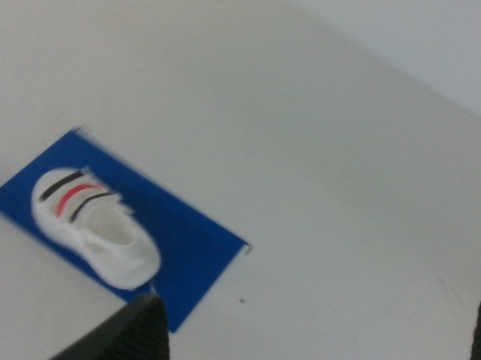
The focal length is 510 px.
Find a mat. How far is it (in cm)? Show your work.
Location: (188, 243)
Edges: (83, 271), (146, 178)
Span in pixels = sqrt((146 - 83)^2 + (271 - 178)^2) = 112 px
Physical span: about 10.2 cm
Depth = focal length * physical span / span in pixels = 510 * 10.2 / 112 = 46.4 cm
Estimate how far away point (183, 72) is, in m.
0.559
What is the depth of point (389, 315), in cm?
43.8
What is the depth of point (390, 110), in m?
0.573
